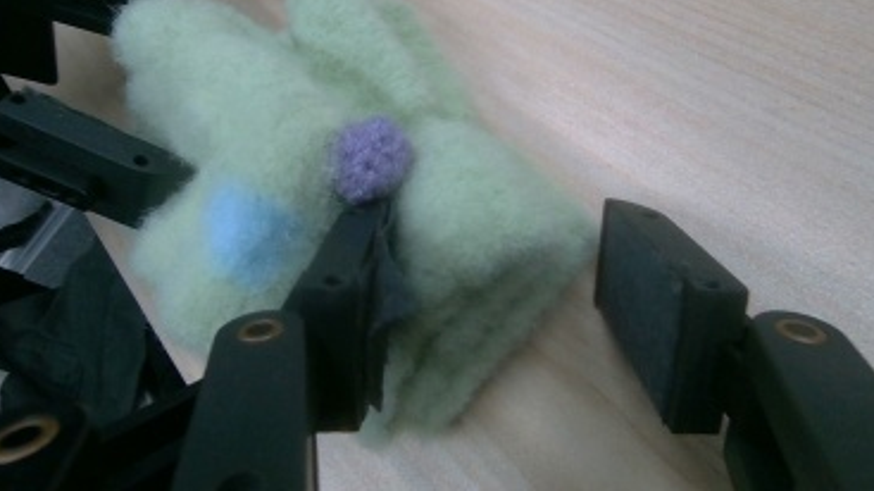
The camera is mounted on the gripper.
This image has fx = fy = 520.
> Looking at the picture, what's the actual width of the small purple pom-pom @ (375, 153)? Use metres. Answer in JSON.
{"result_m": 0.014}
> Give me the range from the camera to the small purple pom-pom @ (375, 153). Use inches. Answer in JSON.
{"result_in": 3.5}
